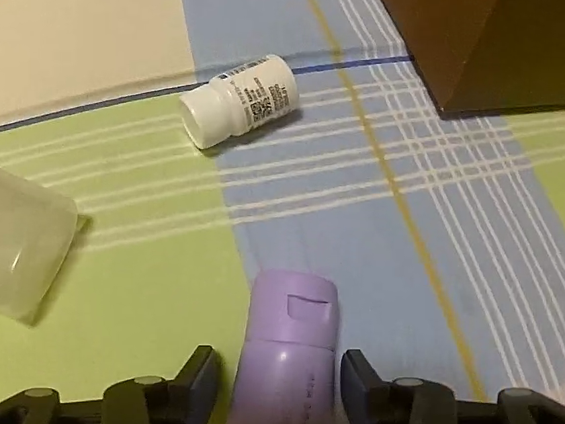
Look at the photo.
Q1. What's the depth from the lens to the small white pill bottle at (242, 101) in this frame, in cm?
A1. The camera is 19.7 cm from the small white pill bottle at (242, 101).

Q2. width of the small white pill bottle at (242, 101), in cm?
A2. Around 2.8 cm, I'd say.

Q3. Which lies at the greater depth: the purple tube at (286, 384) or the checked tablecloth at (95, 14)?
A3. The checked tablecloth is farther.

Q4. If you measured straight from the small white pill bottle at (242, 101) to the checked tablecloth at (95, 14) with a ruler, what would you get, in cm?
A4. That's roughly 11.8 cm.

